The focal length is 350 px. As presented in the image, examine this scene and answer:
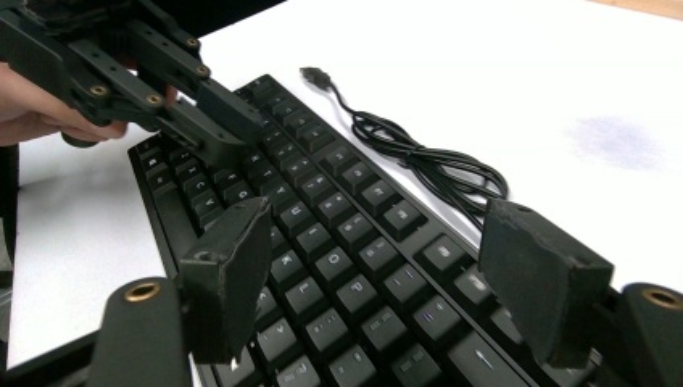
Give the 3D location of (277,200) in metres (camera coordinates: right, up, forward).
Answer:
(-0.035, -0.004, 0.197)

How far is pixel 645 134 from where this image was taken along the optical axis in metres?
0.205

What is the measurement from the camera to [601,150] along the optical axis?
0.667 ft

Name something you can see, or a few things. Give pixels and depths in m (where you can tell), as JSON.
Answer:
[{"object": "keys", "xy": [339, 210], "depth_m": 0.182}, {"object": "cable", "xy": [427, 162]}, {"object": "loose plug", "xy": [314, 76], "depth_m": 0.299}]

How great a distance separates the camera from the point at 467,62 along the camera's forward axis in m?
0.287

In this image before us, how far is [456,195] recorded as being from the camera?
0.187 meters

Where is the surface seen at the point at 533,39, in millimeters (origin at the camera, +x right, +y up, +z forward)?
(162, 129, 292)

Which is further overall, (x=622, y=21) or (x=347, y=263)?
(x=622, y=21)

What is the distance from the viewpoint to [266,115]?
259 millimetres

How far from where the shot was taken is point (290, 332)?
0.482ft

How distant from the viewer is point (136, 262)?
213 mm

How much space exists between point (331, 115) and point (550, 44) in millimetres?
188

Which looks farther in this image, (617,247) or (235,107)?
(235,107)

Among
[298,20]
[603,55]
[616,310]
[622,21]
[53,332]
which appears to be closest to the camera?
[616,310]

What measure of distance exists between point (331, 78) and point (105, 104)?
0.615ft

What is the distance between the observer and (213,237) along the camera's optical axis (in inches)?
2.88

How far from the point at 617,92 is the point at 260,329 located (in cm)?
26.7

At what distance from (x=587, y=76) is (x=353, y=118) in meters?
0.171
